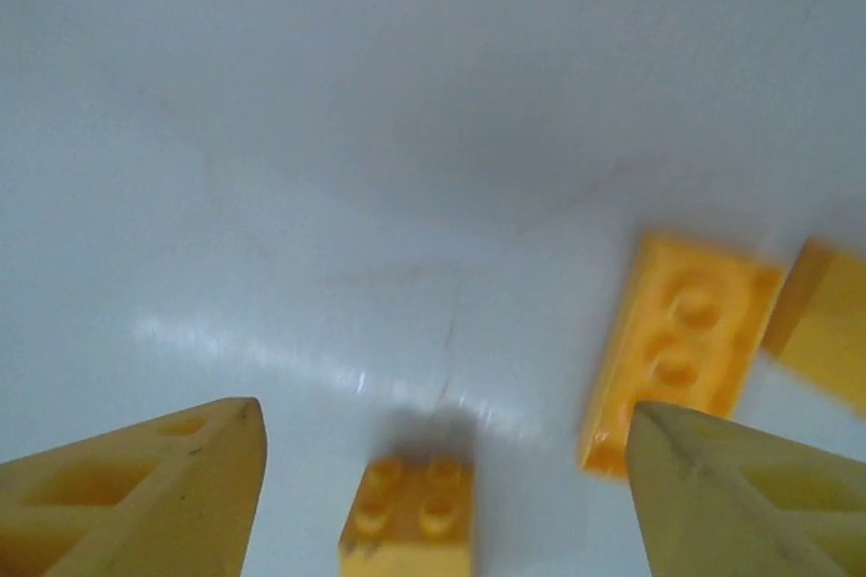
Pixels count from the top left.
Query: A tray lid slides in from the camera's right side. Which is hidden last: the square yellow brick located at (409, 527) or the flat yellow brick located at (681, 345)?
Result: the square yellow brick
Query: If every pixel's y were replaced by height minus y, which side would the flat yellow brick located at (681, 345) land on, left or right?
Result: right
